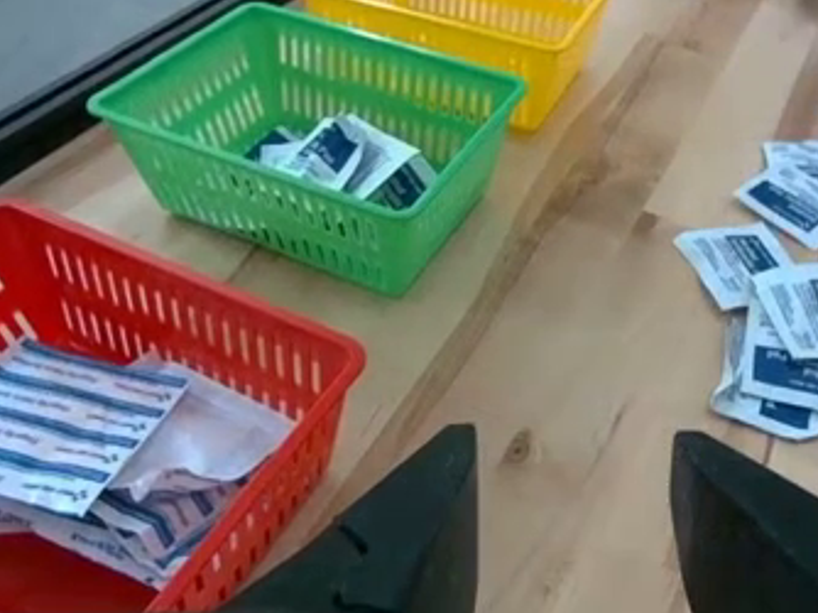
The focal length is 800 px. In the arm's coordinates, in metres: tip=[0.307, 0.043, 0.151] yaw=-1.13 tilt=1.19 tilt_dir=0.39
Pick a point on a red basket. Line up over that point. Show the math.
Red basket: at (18, 275)
Spot straight below the gripper: below the picture
Gap right in the picture ≈ -0.176 m
Gap up in the picture ≈ 0.152 m
Picture right, in the arm's axes = (cos(yaw), sin(yaw)) = (cos(-1.13), sin(-1.13)) = (0.427, -0.904)
Picture up, in the arm's axes = (-sin(yaw), cos(yaw)) = (0.904, 0.427)
Move = gap right × picture right + gap up × picture up = -0.176 × (0.427, -0.904) + 0.152 × (0.904, 0.427) = (0.062, 0.224) m
New position = tip + move = (0.307, 0.043) + (0.062, 0.224) = (0.369, 0.267) m
Length of the move = √(0.062² + 0.224²) = 0.232 m
Lined up before the move (within 0.02 m)? 0.232 ≥ 0.02, so no
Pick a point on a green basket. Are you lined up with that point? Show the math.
Green basket: at (277, 69)
Spot straight below the gripper: below the picture
Gap right in the picture ≈ -0.119 m
Gap up in the picture ≈ 0.314 m
Picture right, in the arm's axes = (cos(yaw), sin(yaw)) = (cos(-1.13), sin(-1.13)) = (0.427, -0.904)
Picture up, in the arm's axes = (-sin(yaw), cos(yaw)) = (0.904, 0.427)
Move = gap right × picture right + gap up × picture up = -0.119 × (0.427, -0.904) + 0.314 × (0.904, 0.427) = (0.233, 0.242) m
New position = tip + move = (0.307, 0.043) + (0.233, 0.242) = (0.540, 0.285) m
Length of the move = √(0.233² + 0.242²) = 0.336 m
Lined up (within 0.02 m)? 0.336 ≥ 0.02, so no
